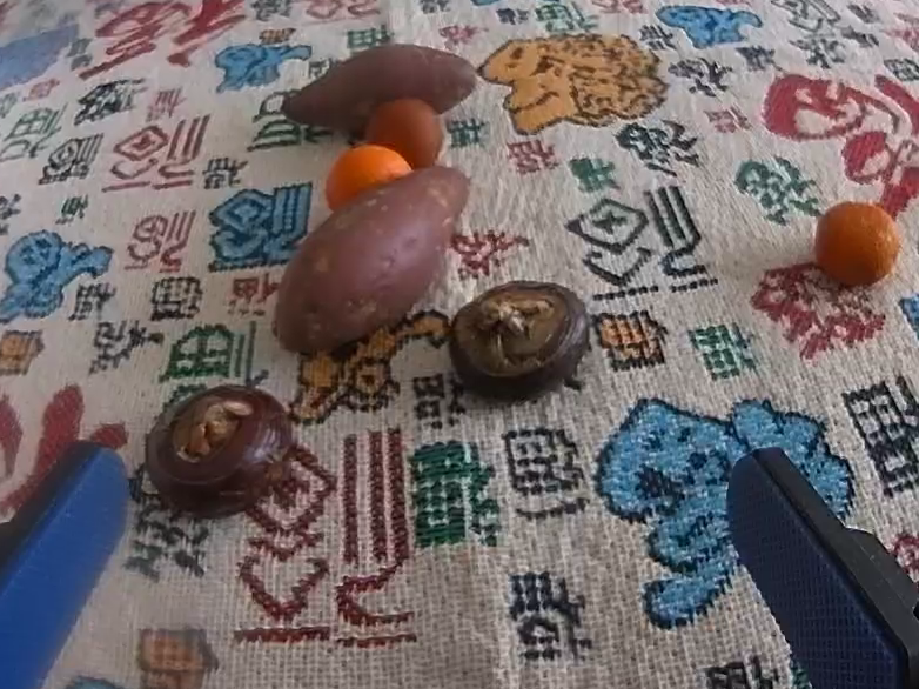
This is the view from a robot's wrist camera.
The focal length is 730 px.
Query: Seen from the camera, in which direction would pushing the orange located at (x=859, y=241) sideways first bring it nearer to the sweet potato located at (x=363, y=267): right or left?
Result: left
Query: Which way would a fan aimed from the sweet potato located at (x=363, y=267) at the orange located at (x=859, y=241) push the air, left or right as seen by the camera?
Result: right
